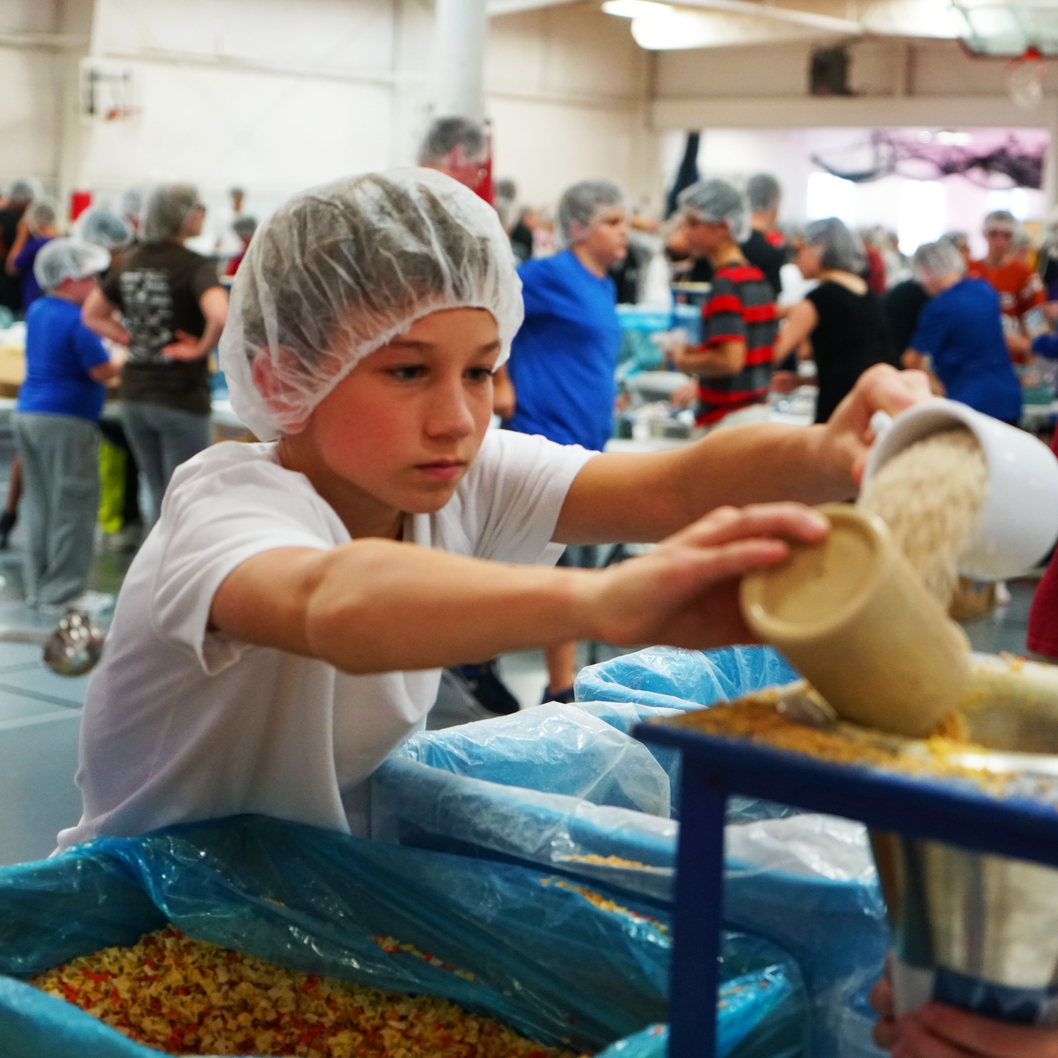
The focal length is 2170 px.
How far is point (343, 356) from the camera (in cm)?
174.9
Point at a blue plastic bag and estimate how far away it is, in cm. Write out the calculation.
Position in the image: (684, 676)
Edges: (573, 684), (791, 668)
Span in pixels = √((791 - 573)² + (684 - 668)²) = 219 px
Physical span ≈ 22.8 cm
Distance = focal length × physical span / span in pixels = 2170 × 22.8 / 219 = 225.9 cm
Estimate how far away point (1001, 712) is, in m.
1.537
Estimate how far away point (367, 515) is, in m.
1.839
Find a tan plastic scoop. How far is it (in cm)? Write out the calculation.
Position in the image: (860, 626)
Edges: (790, 550), (945, 713)
Span in pixels = √((945 - 790)² + (713 - 550)²) = 225 px
Physical span ≈ 13.8 cm
Distance = focal length × physical span / span in pixels = 2170 × 13.8 / 225 = 133.1 cm
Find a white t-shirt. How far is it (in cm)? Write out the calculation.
Position in the image: (266, 697)
Edges: (58, 837), (541, 439)
Span in pixels = √((541 - 58)² + (837 - 439)²) = 626 px
Physical span ≈ 51.8 cm
Distance = focal length × physical span / span in pixels = 2170 × 51.8 / 626 = 179.6 cm
